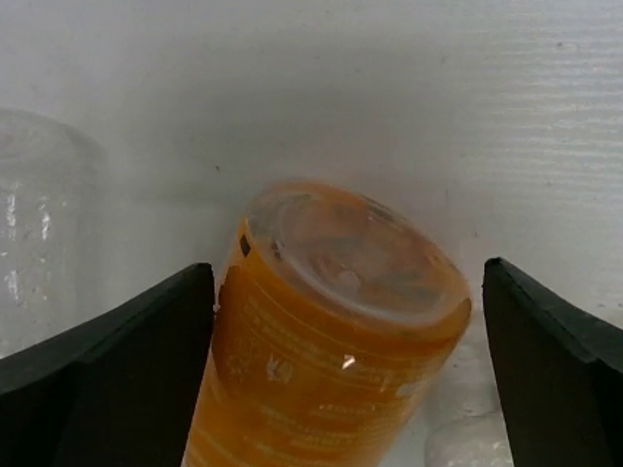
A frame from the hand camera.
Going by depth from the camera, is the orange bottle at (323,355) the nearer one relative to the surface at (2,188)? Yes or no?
yes
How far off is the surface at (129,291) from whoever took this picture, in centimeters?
20.4
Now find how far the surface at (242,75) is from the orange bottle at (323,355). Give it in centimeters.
8.6
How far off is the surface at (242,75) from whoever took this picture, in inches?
6.6
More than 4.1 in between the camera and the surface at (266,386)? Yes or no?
yes
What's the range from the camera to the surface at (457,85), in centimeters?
15.4
